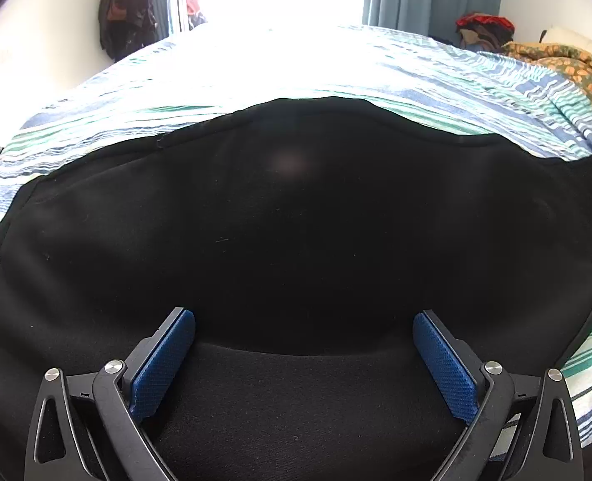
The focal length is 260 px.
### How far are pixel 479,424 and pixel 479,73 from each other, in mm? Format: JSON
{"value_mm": 996}

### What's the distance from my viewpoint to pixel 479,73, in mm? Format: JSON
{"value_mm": 566}

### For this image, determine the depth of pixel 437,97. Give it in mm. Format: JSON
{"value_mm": 285}

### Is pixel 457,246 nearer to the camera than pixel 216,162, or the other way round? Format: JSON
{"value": "pixel 457,246"}

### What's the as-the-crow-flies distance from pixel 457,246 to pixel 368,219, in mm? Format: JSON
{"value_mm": 47}

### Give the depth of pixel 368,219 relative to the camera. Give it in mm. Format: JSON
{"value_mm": 112}

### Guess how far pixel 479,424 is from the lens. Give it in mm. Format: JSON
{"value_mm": 38}

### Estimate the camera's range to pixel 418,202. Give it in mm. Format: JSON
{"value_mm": 120}

